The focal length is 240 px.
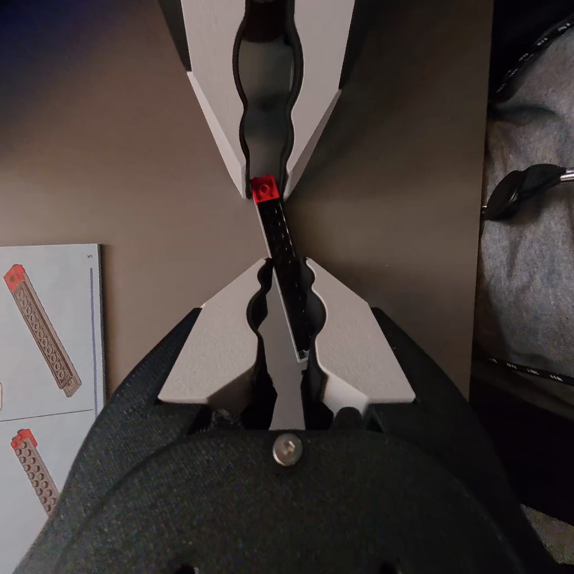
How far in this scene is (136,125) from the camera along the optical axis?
0.500 feet

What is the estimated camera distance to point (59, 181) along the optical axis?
14.4cm

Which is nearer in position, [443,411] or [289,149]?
[443,411]

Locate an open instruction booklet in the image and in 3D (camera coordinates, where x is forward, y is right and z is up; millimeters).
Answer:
(49, 326), at (139, -137, -23)

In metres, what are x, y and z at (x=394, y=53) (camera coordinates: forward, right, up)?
(0.180, 0.080, 0.175)

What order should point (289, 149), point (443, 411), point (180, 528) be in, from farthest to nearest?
point (289, 149) → point (443, 411) → point (180, 528)

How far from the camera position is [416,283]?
175 millimetres

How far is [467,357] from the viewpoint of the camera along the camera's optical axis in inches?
6.99

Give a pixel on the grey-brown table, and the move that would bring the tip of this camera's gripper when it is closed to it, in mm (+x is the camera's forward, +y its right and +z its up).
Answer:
(124, 155), offset (-2, -102, 66)

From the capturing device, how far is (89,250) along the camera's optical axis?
144 mm

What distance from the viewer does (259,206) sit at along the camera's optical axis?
15.4 centimetres

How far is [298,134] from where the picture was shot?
126mm

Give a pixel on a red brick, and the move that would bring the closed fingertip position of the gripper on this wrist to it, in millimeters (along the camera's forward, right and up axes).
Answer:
[264,189], offset (2, -15, 46)

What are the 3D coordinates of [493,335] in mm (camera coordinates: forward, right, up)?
(202, 173, -41)

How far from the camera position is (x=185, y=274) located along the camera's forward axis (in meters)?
0.153

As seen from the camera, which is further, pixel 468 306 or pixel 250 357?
pixel 468 306

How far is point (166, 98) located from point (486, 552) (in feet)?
0.754

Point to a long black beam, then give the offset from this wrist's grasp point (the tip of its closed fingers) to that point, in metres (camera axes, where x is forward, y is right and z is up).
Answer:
[281, 236], offset (0.002, -0.004, 0.016)

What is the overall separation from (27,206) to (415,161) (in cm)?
25.5

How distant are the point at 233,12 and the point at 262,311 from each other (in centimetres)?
12.1

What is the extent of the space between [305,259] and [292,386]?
84mm
